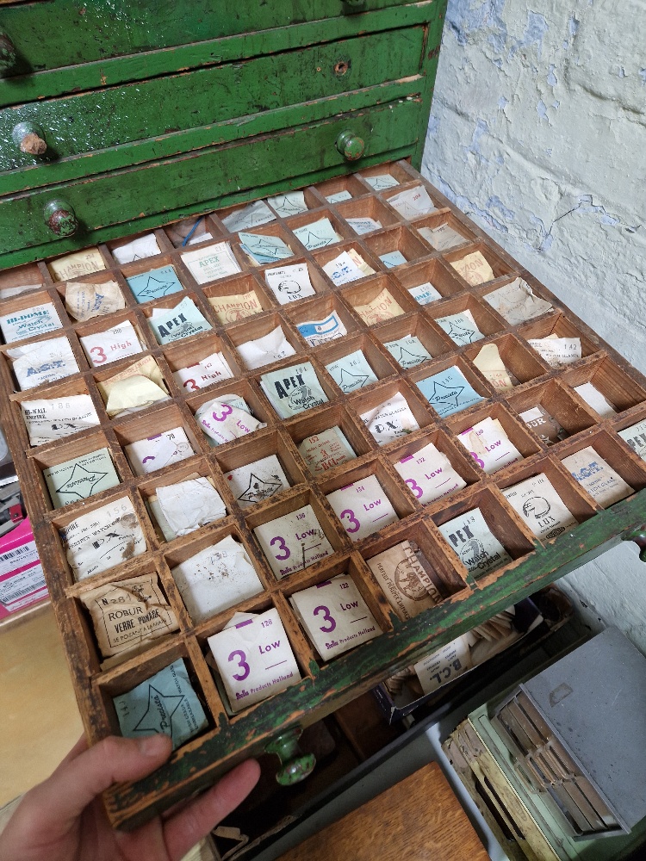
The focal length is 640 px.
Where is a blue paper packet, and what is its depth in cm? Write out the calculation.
Position in the image: (162, 707)
Endpoints: (116, 715), (198, 700)
Size in the image = √((198 − 116)² + (715 − 700)²) = 83 px
True size ≈ 4.0 cm
Distance = focal length × true size / size in the image = 640 × 4.0 / 83 = 30.8 cm
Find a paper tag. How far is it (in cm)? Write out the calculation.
Position in the image: (254, 659)
Endpoints: (240, 710), (268, 610)
Size in the image = √((268 − 240)² + (710 − 610)²) = 104 px
True size ≈ 5.1 cm
Distance = focal length × true size / size in the image = 640 × 5.1 / 104 = 31.4 cm
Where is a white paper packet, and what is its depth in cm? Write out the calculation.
Position in the image: (334, 616)
Endpoints: (301, 590), (367, 641)
Size in the image = √((367 − 301)² + (641 − 590)²) = 83 px
True size ≈ 4.3 cm
Distance = focal length × true size / size in the image = 640 × 4.3 / 83 = 33.2 cm
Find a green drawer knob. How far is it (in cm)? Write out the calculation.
Position in the image: (291, 758)
Endpoints: (283, 733), (298, 782)
Size in the image = √((298 − 283)² + (782 − 733)²) = 51 px
True size ≈ 2.4 cm
Distance = focal length × true size / size in the image = 640 × 2.4 / 51 = 30.1 cm
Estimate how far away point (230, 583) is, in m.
0.33
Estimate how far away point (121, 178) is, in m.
0.44
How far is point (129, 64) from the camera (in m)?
0.39
